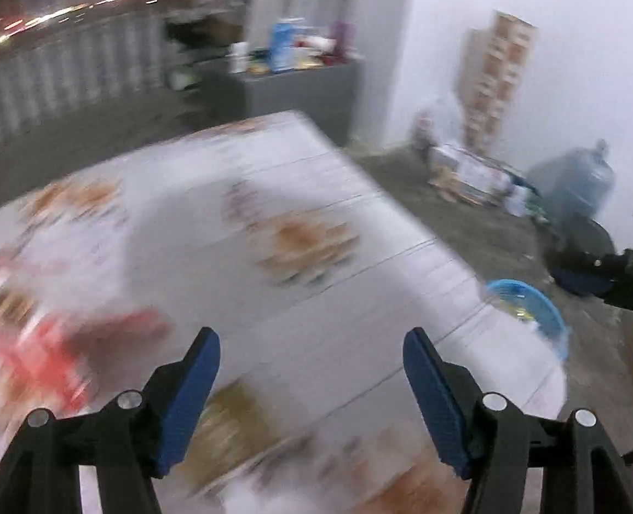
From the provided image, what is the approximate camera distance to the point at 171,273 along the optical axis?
11.63 inches

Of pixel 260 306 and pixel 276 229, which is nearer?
pixel 260 306

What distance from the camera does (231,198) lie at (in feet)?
1.241

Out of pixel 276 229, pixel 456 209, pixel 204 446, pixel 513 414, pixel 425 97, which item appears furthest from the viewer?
pixel 425 97

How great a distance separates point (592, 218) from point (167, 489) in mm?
1638

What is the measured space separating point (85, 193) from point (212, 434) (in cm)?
35.4

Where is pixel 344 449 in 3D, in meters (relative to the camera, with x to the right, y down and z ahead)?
(0.020, 0.132, 0.204)

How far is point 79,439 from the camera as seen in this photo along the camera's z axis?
0.054 metres

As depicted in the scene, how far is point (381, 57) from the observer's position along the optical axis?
48.11 inches

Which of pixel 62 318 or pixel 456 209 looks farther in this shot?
pixel 456 209

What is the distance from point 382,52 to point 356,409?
1395 mm

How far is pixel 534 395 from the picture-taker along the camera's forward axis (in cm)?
23.4

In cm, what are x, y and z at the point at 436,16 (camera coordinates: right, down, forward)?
(52.1, -102.3, 110.1)

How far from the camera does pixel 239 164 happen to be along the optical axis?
42.4cm

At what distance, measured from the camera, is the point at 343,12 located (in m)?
1.236

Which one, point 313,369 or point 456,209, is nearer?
point 313,369

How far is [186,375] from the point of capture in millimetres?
80

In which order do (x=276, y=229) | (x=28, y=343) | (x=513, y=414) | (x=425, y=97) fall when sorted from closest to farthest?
1. (x=513, y=414)
2. (x=28, y=343)
3. (x=276, y=229)
4. (x=425, y=97)

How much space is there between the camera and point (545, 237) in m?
1.199

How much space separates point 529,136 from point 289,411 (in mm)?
1696

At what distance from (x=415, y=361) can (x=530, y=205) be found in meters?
1.535

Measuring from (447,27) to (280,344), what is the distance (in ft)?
5.142

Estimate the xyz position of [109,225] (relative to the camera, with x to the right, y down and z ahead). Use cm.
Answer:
(-23.3, -3.5, 32.7)
